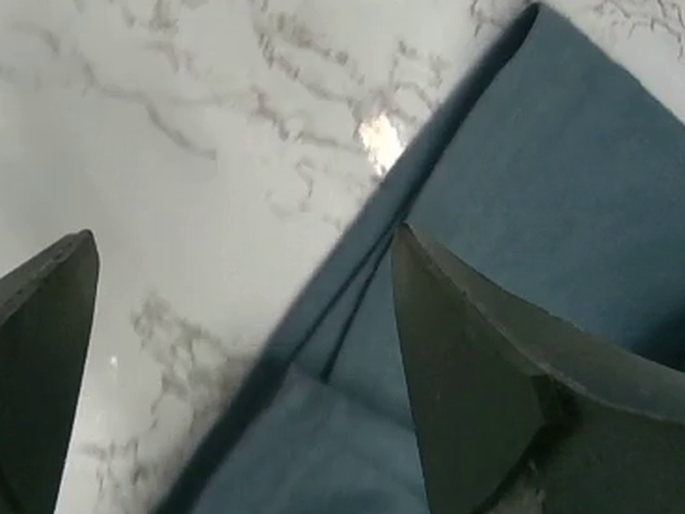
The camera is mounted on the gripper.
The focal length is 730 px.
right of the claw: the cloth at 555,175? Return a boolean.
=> True
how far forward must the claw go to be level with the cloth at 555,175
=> The cloth at 555,175 is 6.4 cm ahead.
